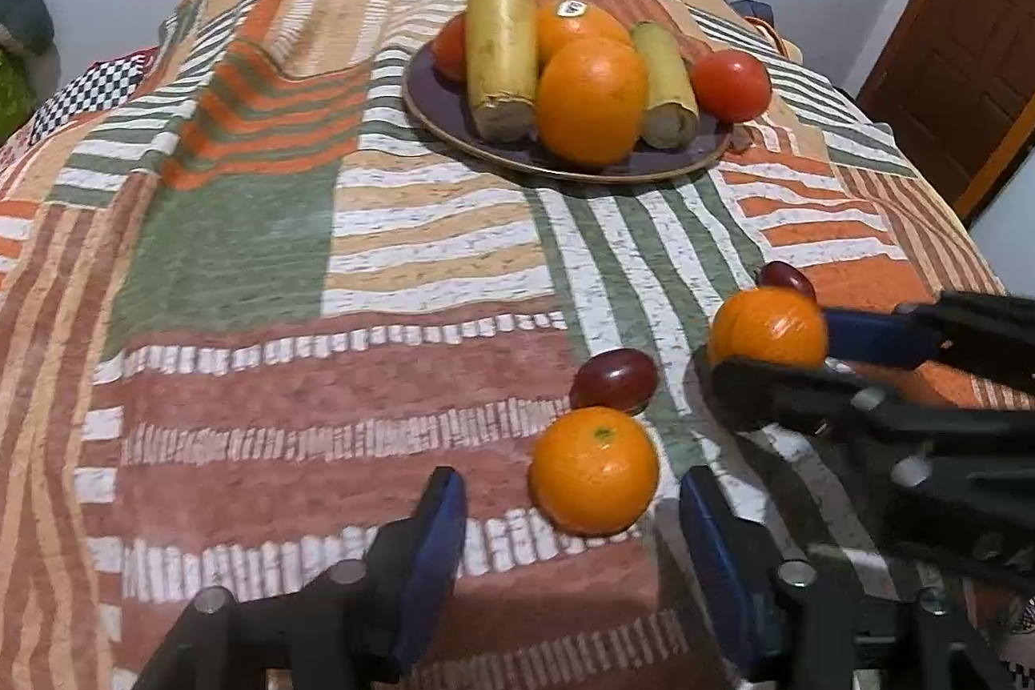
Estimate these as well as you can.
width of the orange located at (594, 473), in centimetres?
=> 3.2 centimetres, roughly.
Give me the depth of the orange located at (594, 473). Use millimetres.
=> Roughly 115 millimetres from the viewpoint.
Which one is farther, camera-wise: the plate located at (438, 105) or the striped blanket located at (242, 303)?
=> I'd go with the plate.
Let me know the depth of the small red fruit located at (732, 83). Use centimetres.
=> The small red fruit located at (732, 83) sits about 22.7 centimetres away.
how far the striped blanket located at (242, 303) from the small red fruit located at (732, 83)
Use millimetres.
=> About 253 millimetres apart.
